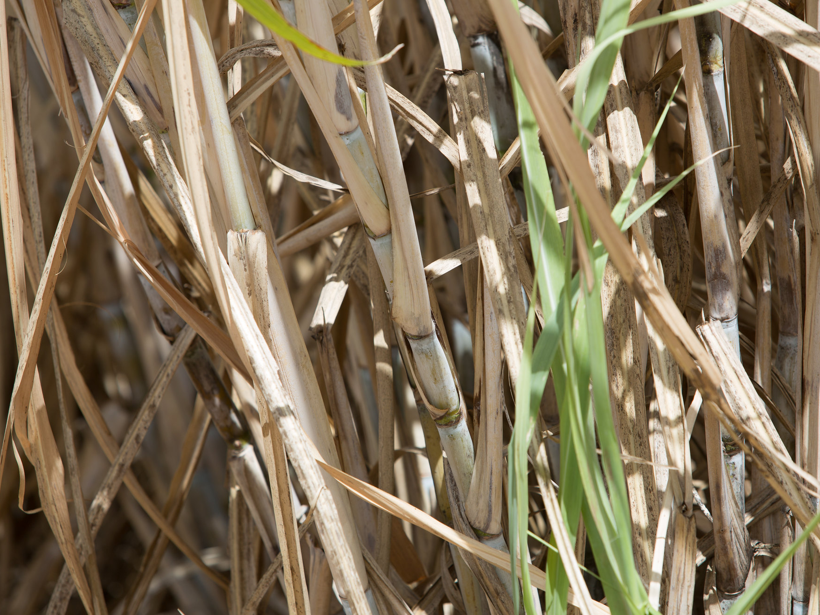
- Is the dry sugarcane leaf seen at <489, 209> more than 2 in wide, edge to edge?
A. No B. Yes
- A. No
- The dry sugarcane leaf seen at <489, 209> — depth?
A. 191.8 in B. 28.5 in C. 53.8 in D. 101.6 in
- B. 28.5 in
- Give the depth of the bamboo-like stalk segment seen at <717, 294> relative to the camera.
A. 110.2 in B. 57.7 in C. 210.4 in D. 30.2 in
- D. 30.2 in
